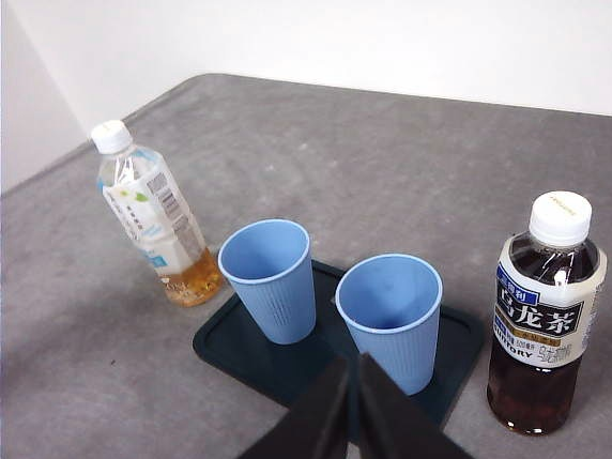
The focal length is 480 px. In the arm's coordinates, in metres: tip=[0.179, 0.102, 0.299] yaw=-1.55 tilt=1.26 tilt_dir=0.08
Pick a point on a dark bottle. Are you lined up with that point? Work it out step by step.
Dark bottle: at (540, 311)
Where the gripper would land if lowered vertically: below the image
Gap right in the image ≈ 0.087 m
Gap up in the image ≈ 0.116 m
Image right, in the arm's axes = (cos(yaw), sin(yaw)) = (cos(-1.55), sin(-1.55)) = (0.021, -1.000)
Image up, in the arm's axes = (-sin(yaw), cos(yaw)) = (1.000, 0.021)
Move = gap right · image right + gap up · image up = 0.087 · (0.021, -1.000) + 0.116 · (1.000, 0.021) = (0.118, -0.085) m
Goal = tip + move = (0.179, 0.102) + (0.118, -0.085) = (0.297, 0.017) m
Distance to move = √(0.118² + (-0.085)²) = 0.145 m
Lined up (within 0.02 m)? 0.145 ≥ 0.02, so no
